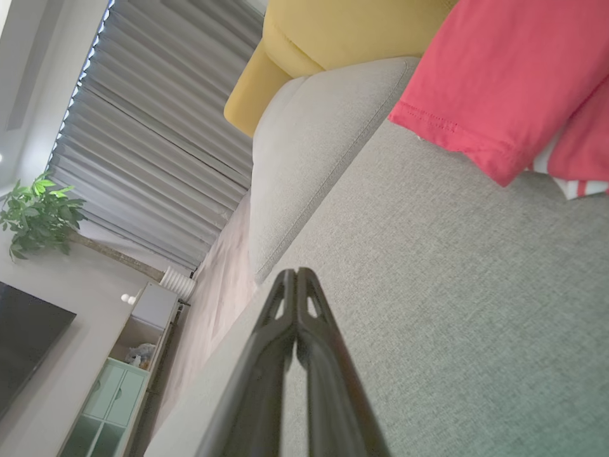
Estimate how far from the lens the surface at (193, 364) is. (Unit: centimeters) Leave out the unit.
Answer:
190
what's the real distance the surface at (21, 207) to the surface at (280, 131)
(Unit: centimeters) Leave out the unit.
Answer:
294
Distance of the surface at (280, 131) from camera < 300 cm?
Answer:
yes
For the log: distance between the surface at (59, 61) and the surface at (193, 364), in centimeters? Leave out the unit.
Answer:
319
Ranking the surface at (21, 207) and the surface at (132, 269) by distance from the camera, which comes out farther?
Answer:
surface at (132, 269)
